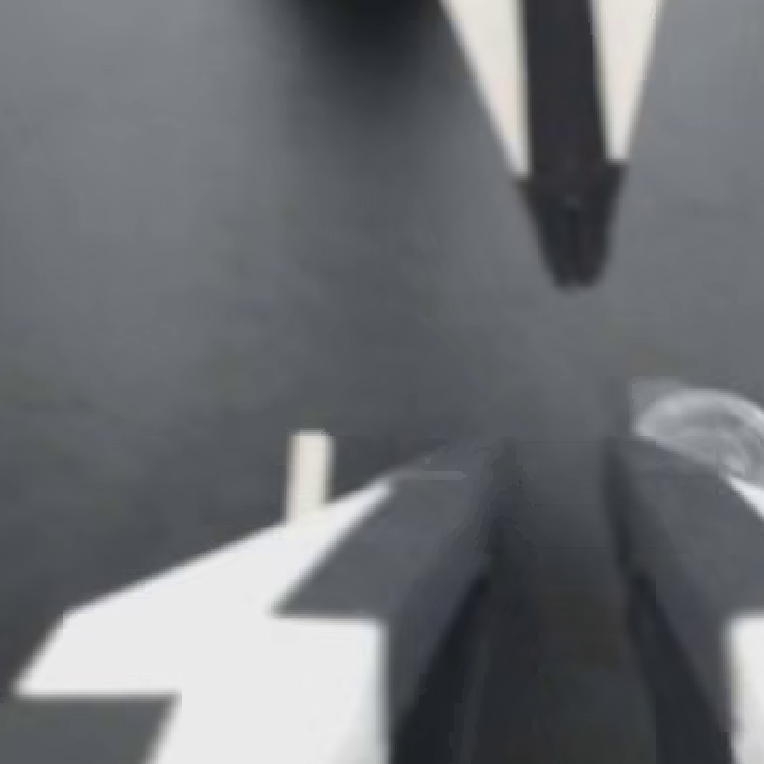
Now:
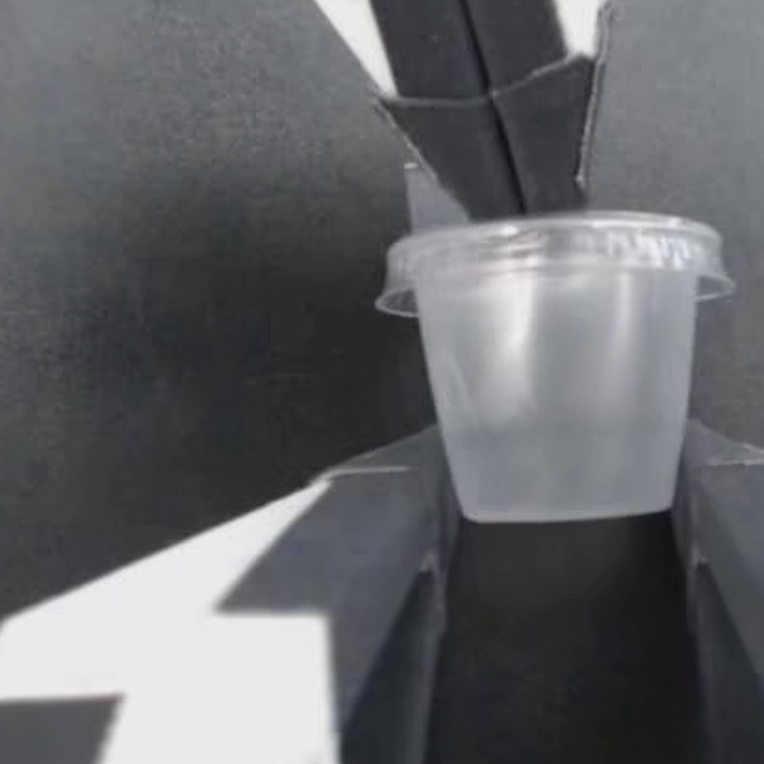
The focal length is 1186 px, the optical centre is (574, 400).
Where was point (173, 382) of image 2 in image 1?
[536, 476]
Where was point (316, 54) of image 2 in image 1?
[594, 343]
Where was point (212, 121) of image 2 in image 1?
[548, 369]
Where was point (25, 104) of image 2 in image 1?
[464, 359]
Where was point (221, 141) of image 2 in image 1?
[553, 378]
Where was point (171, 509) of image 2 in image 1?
[538, 527]
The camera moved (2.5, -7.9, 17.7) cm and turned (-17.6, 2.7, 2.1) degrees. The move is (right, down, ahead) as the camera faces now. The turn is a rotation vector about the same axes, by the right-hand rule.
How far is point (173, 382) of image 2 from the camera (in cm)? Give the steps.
Match in image 1: (536, 476)
Lens distortion: small
Without the rotation = (536, 476) rotated by (17.6, -2.7, -2.1) degrees = (474, 108)
Shift in x = 474 - 173 = 301 px
Pixels from centre = 474 - 574 = -100 px
Depth = (focal length * move right - pixels from centre * move ahead) / shift = (1186 * 2.5 - (-100) * 17.7) / 301 = (2965 - (-1770)) / 301 = 4735 / 301 = 15.7 cm
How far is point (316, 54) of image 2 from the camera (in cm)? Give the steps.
Match in image 1: (594, 343)
Lens distortion: small
Without the rotation = (594, 343) rotated by (17.6, -2.7, -2.1) degrees = (528, -40)
Shift in x = 528 - 316 = 212 px
Pixels from centre = 528 - 574 = -46 px
Depth = (focal length * move right - pixels from centre * move ahead) / shift = (1186 * 2.5 - (-46) * 17.7) / 212 = (2965 - (-814.2)) / 212 = 3779.2 / 212 = 17.8 cm
